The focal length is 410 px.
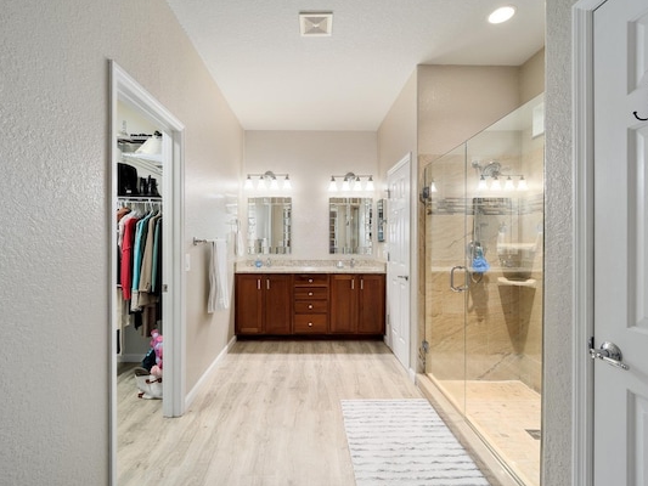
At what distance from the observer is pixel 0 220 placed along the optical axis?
3.64 ft

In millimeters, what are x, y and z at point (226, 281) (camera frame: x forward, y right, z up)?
(3756, -897, -352)

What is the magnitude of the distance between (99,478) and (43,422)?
0.52m

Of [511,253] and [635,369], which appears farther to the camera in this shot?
[511,253]

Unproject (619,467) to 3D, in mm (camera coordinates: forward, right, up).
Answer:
(1247, 883, -671)

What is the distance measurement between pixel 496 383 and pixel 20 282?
115 inches

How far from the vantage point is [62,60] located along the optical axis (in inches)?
54.4

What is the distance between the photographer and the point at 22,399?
1195 millimetres

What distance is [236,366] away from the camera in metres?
3.85

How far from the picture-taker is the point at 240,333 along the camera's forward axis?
15.6 ft

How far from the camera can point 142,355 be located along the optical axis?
389 cm

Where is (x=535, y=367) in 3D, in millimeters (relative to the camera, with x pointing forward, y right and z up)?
(2838, 1445, -852)

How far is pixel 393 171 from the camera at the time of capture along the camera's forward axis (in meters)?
4.32

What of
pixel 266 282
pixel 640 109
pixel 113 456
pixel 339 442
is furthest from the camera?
pixel 266 282

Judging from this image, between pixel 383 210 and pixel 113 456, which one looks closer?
pixel 113 456

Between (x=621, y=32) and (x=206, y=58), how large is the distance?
2.80 m

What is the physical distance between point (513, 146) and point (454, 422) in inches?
74.4

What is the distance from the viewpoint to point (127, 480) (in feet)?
6.56

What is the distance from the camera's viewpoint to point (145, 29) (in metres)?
2.10

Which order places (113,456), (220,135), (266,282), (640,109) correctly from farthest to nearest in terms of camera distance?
(266,282) → (220,135) → (113,456) → (640,109)

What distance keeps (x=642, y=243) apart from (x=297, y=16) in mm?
2327

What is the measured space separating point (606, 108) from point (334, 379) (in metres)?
2.84

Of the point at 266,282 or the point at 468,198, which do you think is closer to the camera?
the point at 468,198
